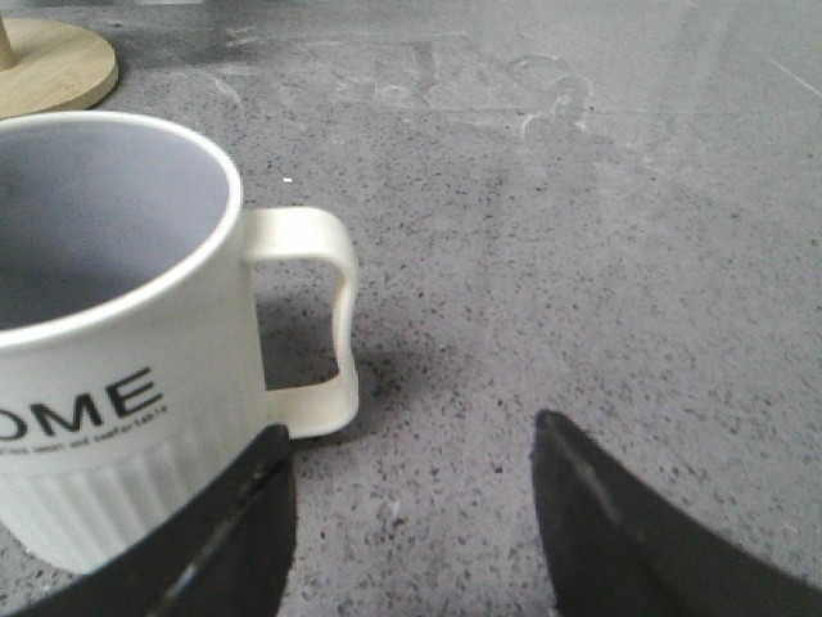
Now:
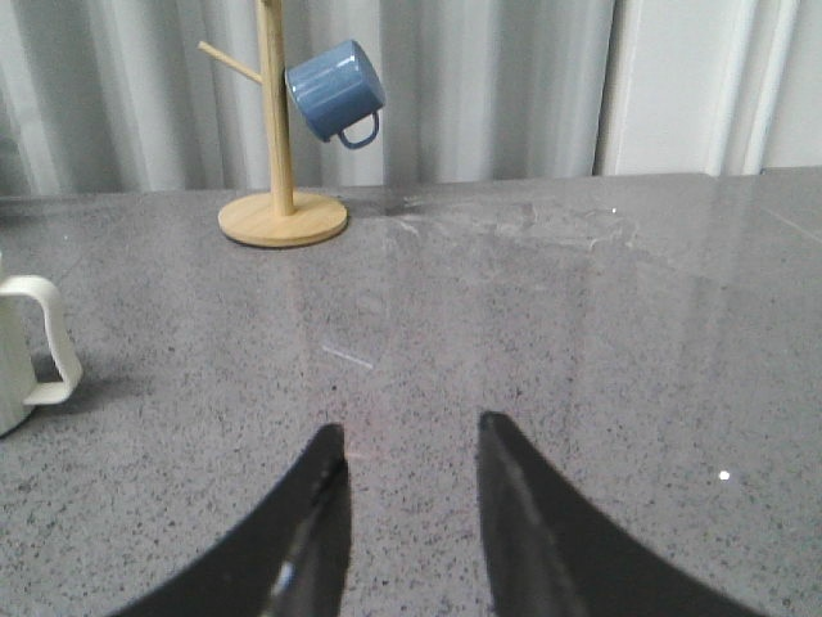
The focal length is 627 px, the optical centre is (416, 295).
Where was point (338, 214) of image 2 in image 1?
[99, 64]
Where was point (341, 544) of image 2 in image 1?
on the gripper
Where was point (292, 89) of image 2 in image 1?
out of view
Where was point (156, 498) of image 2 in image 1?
out of view
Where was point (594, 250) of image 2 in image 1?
[528, 136]
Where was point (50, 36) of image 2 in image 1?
out of view
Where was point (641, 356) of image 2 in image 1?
[623, 392]
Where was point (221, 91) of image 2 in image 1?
out of view
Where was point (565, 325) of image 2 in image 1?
[486, 315]
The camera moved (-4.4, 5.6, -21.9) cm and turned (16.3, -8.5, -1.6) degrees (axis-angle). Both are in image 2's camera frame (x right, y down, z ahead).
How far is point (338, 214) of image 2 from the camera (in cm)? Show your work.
In image 1: (99, 64)
Lens distortion: small
Corrected for the turn = (99, 64) rotated by (-16.3, 8.5, 1.6) degrees = (227, 253)
Shift in x = 227 - 338 = -111 px
Pixels from centre = 227 - 416 = -189 px
Depth = (focal length * move right - pixels from centre * move ahead) / shift = (627 * (-4.4) - (-189) * (-21.9)) / (-111) = (-2758.8 - 4139.1) / (-111) = -6897.9 / (-111) = 62.1 cm
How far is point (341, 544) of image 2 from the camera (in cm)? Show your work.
In image 1: it moves with the camera, so can't triangulate
Depth ~ 9.8 cm
